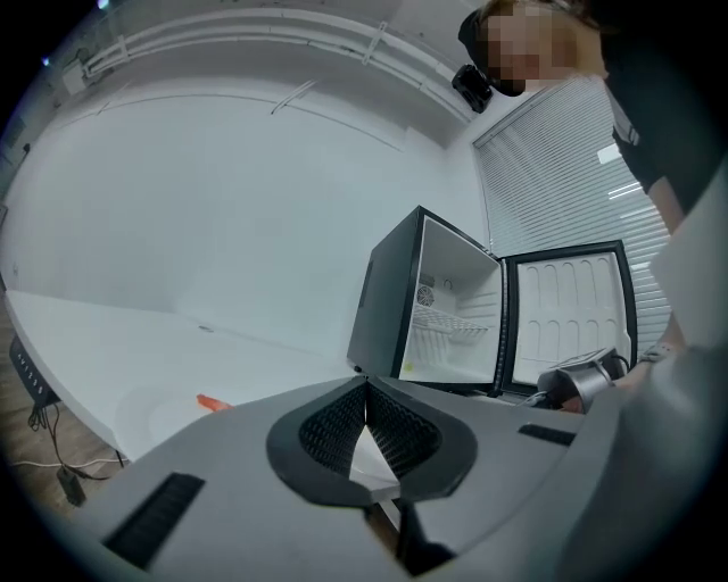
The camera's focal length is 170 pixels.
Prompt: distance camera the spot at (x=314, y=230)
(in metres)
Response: 0.717 m.

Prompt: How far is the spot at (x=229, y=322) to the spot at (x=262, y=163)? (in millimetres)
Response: Estimated: 774 mm.

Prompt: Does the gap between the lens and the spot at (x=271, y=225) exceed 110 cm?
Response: nope

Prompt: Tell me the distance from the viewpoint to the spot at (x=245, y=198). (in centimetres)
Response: The spot at (x=245, y=198) sits about 62.3 cm away.

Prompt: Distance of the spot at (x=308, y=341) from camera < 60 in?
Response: yep

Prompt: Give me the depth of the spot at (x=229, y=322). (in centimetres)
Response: It's 54.7 cm away.

